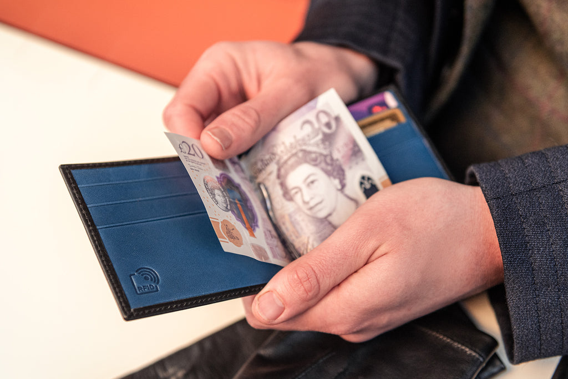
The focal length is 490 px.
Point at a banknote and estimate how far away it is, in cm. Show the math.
Location: (315, 171)
Opposite edges: (296, 253), (334, 91)
Size in the image = √((334 − 296)² + (253 − 91)²) = 166 px
Actual size ≈ 9.3 cm
Depth = focal length × actual size ÷ size in the image = 490 × 9.3 ÷ 166 = 27.5 cm
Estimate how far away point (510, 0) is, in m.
0.318
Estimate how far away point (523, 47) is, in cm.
30.7
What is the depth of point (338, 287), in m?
0.230
